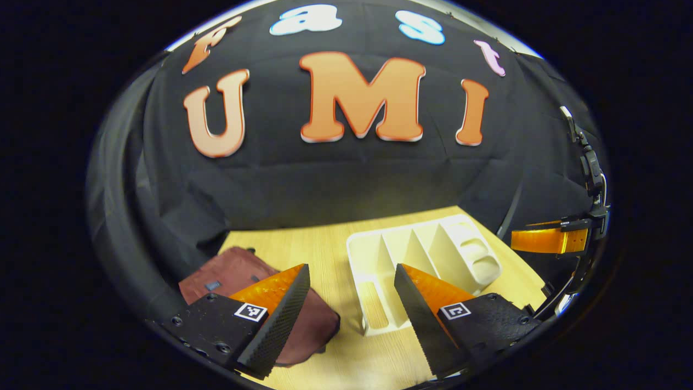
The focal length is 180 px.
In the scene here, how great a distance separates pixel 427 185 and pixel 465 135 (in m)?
0.271

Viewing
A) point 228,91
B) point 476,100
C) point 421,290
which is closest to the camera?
point 421,290

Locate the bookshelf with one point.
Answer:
[425, 255]

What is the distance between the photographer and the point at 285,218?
0.635 metres

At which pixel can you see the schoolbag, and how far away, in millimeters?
(238,272), 360 millimeters

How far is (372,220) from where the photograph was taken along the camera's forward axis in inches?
28.62

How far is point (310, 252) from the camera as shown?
57.6 centimetres

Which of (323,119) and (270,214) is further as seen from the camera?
(270,214)

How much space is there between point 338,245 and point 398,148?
42.7 cm

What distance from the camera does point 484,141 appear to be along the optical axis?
52.7 centimetres

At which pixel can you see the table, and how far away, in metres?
(325, 245), 0.607 metres

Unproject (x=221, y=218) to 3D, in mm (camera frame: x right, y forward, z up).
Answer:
(-521, 588, -109)

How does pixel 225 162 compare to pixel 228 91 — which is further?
pixel 225 162

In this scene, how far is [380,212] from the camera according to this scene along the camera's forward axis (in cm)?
68.3

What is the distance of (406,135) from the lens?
1.546 ft

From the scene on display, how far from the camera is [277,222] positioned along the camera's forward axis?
0.644 meters

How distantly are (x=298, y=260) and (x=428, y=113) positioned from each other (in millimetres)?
682

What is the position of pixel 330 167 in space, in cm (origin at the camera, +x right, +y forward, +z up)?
(-4.8, 52.8, 9.7)

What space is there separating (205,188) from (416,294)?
2.308ft

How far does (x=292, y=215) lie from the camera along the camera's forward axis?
0.631 metres
